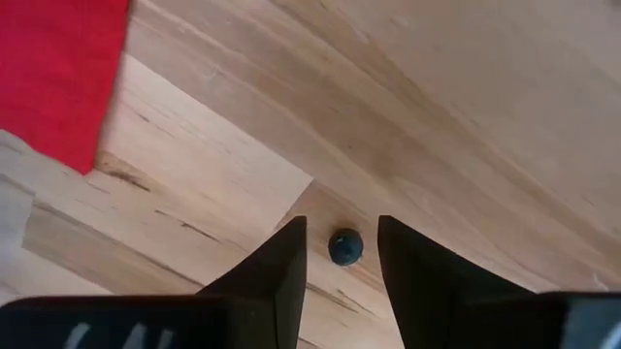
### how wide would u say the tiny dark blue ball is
15 mm

